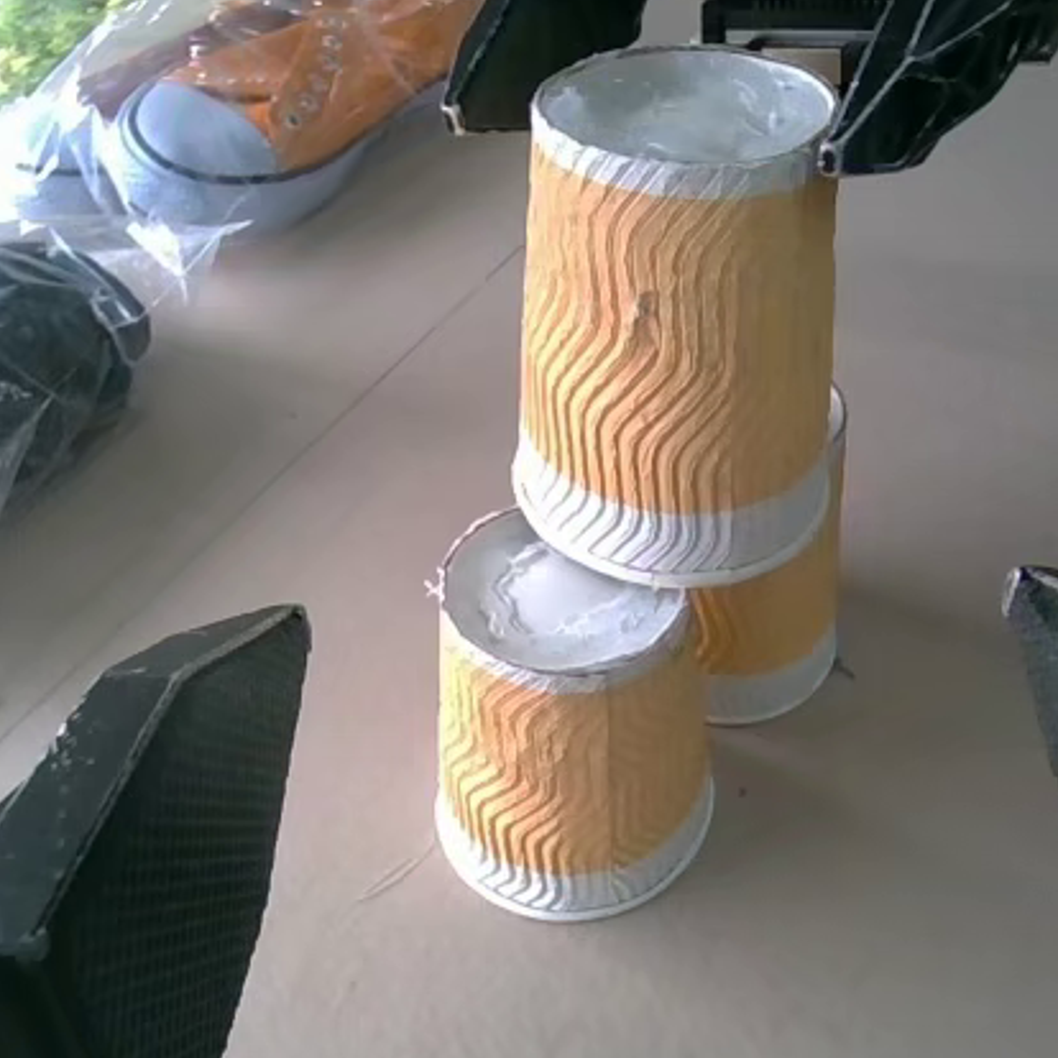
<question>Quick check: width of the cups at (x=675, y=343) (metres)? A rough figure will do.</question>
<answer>0.06 m</answer>
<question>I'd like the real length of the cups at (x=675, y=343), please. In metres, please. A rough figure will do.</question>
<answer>0.11 m</answer>
